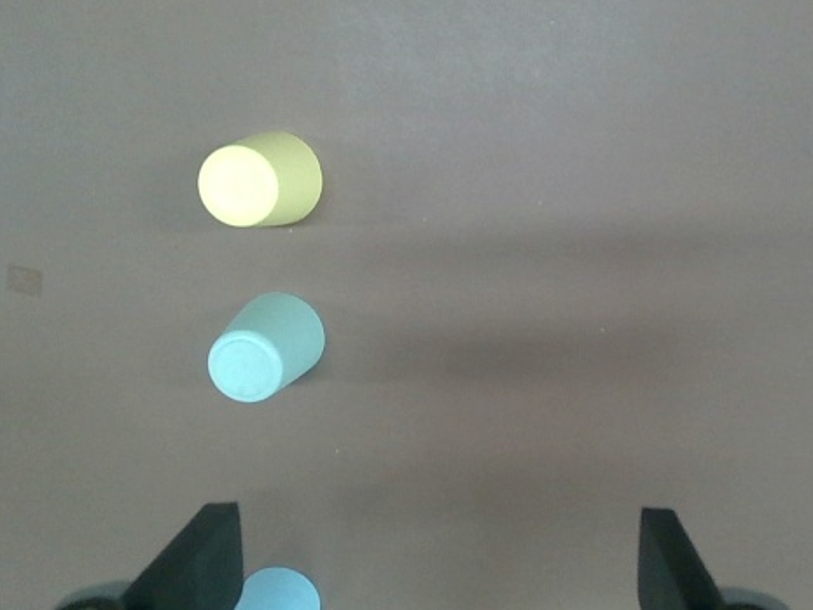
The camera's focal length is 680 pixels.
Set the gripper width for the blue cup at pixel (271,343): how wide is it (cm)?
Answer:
6.5 cm
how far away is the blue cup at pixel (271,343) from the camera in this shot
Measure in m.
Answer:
0.497 m
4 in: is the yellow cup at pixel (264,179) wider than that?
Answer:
no
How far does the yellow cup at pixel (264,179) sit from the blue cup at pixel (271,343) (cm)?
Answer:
12.0 cm
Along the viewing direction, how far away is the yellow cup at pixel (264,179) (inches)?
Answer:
18.4 in
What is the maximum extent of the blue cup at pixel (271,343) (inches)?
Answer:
3.9 in
